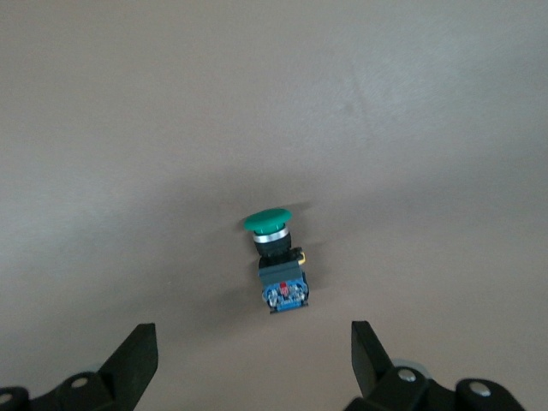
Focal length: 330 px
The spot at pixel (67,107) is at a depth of 26.8 centimeters.
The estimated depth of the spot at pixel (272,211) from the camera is 27.0 centimeters.
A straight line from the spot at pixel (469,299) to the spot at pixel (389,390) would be 23.7 centimeters long.
